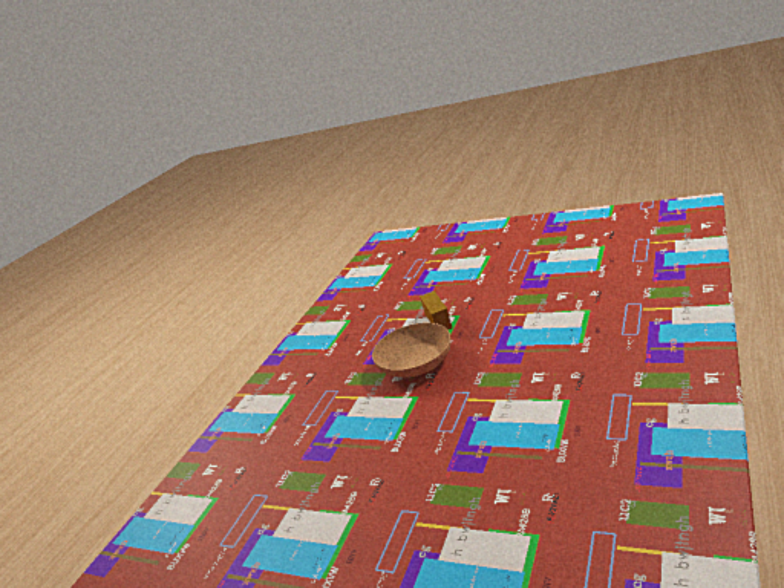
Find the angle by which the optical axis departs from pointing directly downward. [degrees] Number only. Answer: 64
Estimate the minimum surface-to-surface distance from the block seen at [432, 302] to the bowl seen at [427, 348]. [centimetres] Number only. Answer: 1.4
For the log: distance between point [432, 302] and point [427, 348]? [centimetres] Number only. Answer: 8.5
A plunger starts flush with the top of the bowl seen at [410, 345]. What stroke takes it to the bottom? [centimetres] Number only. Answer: 2.6
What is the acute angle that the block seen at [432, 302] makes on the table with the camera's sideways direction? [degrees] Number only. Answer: 76
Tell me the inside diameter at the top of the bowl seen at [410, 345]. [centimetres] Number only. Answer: 11.4
